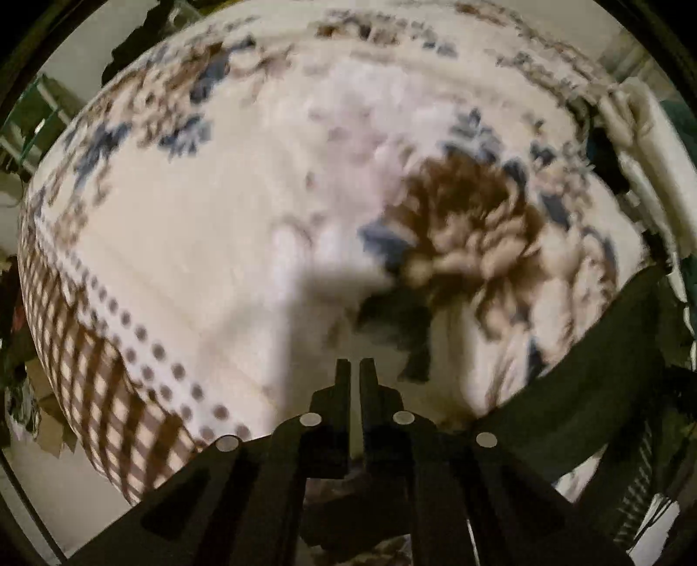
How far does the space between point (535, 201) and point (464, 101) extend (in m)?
0.12

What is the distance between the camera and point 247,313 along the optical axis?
0.480 feet

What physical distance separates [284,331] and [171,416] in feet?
0.32

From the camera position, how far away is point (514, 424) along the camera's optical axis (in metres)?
0.14

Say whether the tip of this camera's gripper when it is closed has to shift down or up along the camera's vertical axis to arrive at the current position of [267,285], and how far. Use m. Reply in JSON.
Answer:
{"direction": "up", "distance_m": 0.041}

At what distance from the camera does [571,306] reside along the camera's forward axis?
168 mm

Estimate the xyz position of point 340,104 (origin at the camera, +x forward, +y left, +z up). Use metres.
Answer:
(0.184, 0.009, 0.162)

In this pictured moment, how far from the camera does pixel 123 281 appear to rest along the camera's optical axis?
0.14 m

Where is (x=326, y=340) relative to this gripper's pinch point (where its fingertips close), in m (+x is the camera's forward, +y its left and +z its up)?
(0.017, 0.013, 0.010)

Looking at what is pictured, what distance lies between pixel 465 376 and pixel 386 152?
16.5cm

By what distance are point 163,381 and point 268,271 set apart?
0.327 ft

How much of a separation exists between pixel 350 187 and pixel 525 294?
0.476ft

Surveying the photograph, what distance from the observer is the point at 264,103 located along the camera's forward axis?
0.18 m

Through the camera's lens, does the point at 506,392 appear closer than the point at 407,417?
No

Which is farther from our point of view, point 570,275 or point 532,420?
point 570,275

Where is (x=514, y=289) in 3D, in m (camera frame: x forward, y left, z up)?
(0.165, -0.116, 0.005)

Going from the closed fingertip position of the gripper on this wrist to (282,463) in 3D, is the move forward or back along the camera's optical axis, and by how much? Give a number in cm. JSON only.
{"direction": "back", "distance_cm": 7.0}

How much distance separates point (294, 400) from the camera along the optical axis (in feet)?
0.46

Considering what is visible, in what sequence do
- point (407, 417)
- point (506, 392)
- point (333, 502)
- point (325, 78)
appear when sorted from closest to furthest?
point (407, 417)
point (333, 502)
point (506, 392)
point (325, 78)

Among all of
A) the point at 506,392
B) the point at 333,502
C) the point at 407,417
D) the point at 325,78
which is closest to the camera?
the point at 407,417

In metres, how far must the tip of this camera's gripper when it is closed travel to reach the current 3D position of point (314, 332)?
0.03

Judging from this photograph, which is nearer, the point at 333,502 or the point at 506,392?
the point at 333,502

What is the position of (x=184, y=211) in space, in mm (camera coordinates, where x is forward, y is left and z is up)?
(155, 117, 60)

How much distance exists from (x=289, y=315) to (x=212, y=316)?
4.8 cm

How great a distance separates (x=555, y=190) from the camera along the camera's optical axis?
19.1cm

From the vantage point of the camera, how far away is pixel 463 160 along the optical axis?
18.3cm

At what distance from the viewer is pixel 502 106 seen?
0.21 metres
